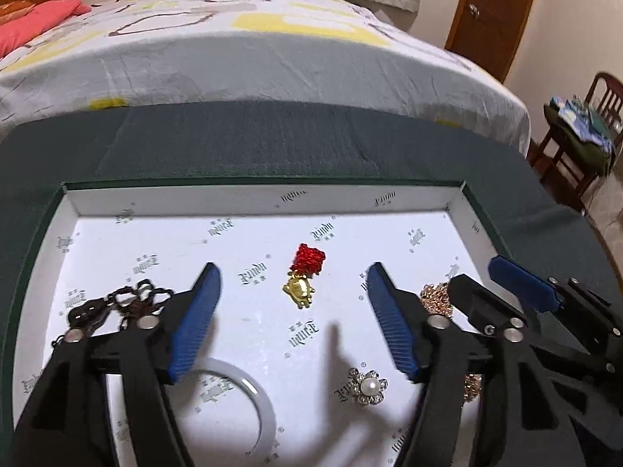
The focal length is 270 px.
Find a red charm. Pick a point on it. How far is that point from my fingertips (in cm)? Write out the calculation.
Where the fingertips would meet: pixel (294, 271), depth ≈ 13.1 cm
Red charm: pixel (308, 262), depth ≈ 16.5 cm
Forward = object depth - fingertip depth = 16.5 - 13.1 = 3.4 cm
Right of the fingertips ≈ 0.8 cm
Down from the fingertips ≈ 0.3 cm
Total distance = √(forward² + right² + down²) = √(3.4² + 0.8² + 0.3²) = 3.5 cm
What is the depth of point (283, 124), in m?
0.318
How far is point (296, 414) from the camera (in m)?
0.109
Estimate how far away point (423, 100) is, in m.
0.390
